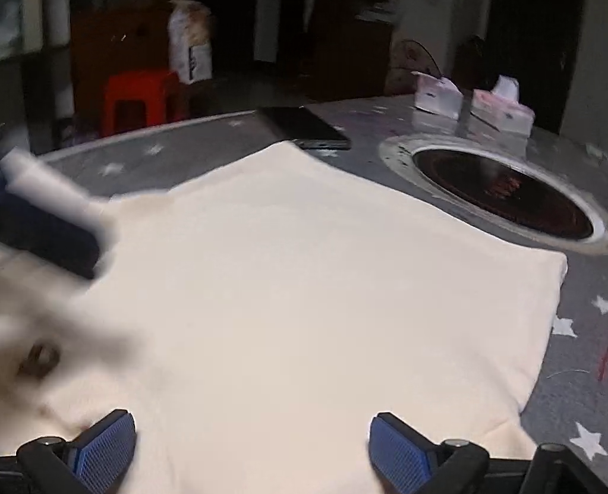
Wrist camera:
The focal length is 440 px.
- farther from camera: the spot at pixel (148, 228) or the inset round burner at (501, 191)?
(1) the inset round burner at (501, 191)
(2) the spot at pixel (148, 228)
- 1
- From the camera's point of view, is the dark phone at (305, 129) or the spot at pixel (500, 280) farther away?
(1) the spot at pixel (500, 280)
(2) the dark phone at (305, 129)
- 2
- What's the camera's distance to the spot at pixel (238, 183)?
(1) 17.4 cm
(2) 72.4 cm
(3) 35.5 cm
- 3
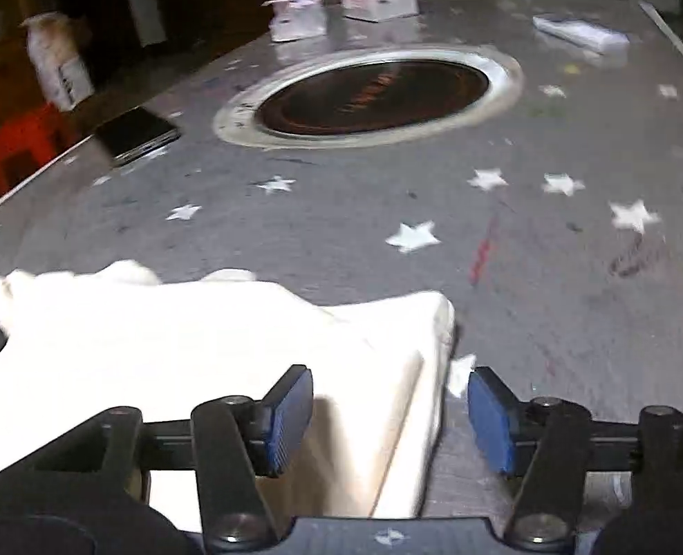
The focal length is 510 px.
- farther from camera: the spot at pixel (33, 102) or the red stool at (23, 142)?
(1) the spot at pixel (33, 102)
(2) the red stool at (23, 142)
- 1
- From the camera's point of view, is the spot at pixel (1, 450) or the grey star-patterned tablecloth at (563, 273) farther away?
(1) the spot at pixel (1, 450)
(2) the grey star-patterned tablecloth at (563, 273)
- 2
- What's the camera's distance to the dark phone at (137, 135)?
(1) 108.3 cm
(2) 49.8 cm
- 2
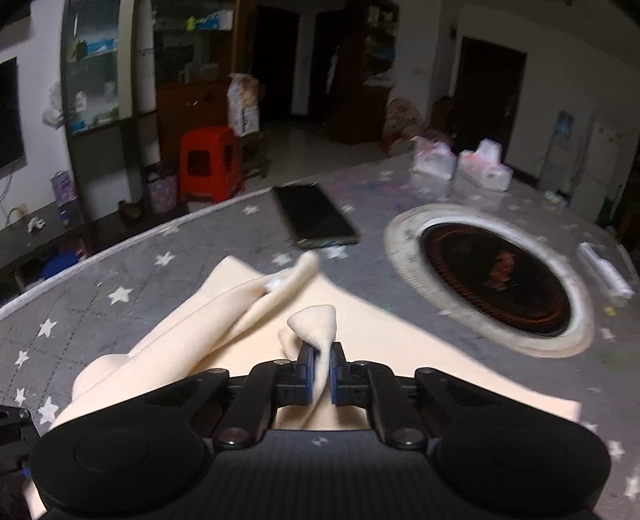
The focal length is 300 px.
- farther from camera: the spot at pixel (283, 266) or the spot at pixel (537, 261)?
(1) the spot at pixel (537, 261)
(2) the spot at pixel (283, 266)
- 1
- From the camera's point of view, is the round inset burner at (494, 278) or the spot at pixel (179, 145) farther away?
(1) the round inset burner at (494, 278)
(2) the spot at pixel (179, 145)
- 2
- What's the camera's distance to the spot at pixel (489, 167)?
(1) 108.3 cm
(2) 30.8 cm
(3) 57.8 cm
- 3
